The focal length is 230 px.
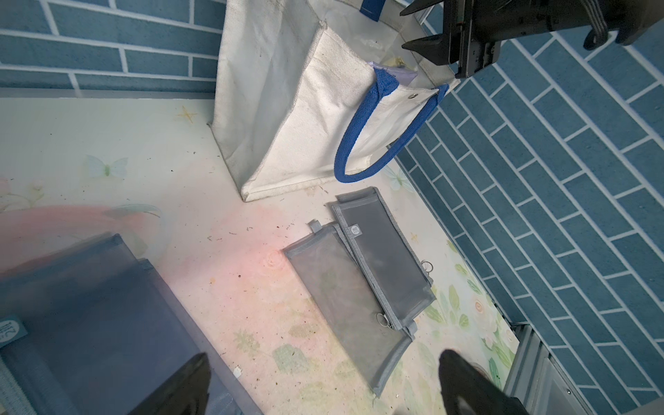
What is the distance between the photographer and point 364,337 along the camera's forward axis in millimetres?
357

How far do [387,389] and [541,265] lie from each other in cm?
48.3

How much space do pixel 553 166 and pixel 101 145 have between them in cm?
78.5

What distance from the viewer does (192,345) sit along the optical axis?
247 millimetres

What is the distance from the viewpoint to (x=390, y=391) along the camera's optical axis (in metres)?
0.34

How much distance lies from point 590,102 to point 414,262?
1.346 ft

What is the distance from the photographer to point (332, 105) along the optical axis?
10.55 inches

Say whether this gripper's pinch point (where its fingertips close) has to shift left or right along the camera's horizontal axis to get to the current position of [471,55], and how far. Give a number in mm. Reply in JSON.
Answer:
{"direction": "right", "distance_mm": 138}

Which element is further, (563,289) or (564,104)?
(563,289)

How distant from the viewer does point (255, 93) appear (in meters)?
0.31

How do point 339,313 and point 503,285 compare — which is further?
point 503,285

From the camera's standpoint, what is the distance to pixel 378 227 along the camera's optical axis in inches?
18.72

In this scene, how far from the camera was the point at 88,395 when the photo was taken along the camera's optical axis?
0.20 m

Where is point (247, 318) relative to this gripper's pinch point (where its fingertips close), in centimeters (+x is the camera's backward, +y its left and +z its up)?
(-20.0, 9.8, -6.4)

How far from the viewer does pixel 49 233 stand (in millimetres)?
244

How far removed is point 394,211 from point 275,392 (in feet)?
1.31

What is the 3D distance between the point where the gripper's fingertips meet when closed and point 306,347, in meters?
0.24

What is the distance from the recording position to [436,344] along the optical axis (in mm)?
417

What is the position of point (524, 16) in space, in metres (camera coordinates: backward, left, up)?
(-0.188, -0.161, 0.156)

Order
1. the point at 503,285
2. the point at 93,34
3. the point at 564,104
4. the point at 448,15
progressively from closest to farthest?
the point at 448,15 → the point at 93,34 → the point at 564,104 → the point at 503,285

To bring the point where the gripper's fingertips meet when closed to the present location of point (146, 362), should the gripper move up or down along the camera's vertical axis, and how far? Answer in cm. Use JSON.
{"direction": "down", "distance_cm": 7.8}

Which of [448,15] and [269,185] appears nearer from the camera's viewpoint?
[448,15]

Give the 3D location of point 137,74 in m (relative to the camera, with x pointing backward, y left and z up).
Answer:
(-0.365, 0.294, 0.218)

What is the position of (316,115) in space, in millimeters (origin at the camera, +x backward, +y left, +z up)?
(-275, 9, 118)

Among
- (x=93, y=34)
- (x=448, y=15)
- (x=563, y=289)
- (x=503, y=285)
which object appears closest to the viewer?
(x=448, y=15)

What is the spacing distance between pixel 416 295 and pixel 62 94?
62.1cm

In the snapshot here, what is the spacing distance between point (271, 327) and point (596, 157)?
2.090 ft
